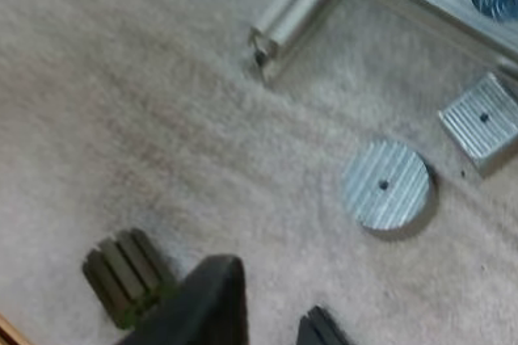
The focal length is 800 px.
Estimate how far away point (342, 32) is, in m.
0.51
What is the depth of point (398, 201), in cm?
43.0
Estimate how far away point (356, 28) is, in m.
0.51
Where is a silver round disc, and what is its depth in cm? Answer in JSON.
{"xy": [388, 193], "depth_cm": 43.3}
